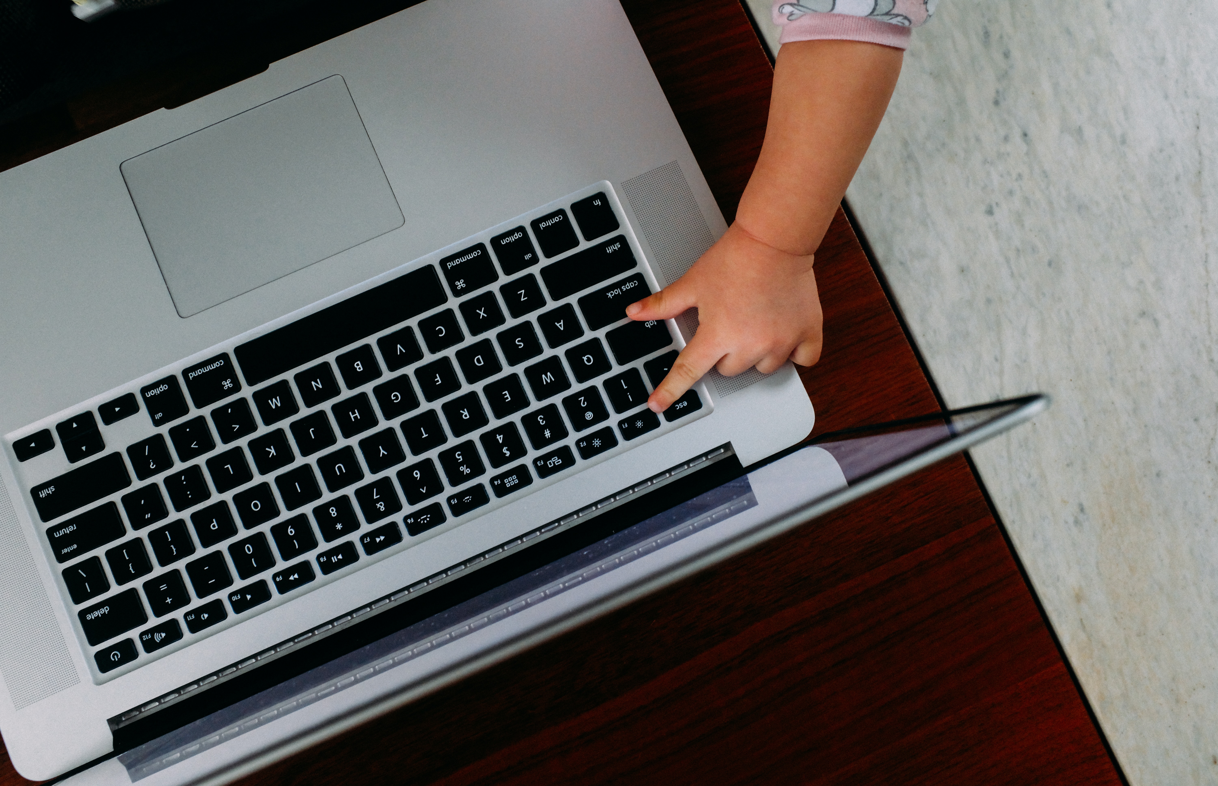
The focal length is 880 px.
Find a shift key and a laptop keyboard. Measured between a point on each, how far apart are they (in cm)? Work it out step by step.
Shift key: at (80, 486), depth ≈ 35.9 cm
Laptop keyboard: at (353, 430), depth ≈ 36.2 cm
Gap across the image ≈ 11.3 cm
Depth gap = 36.2 - 35.9 = 0.3 cm
Distance = sqrt(gap across the image^2 + depth gap^2) = sqrt(11.3^2 + 0.3^2) = 11.3 cm
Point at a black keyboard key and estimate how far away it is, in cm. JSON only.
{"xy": [341, 325], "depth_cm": 37.1}
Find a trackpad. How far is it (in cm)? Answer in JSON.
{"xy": [261, 195], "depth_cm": 38.1}
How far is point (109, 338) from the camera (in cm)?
37.3
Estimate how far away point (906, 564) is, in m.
0.41
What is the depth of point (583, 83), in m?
0.39
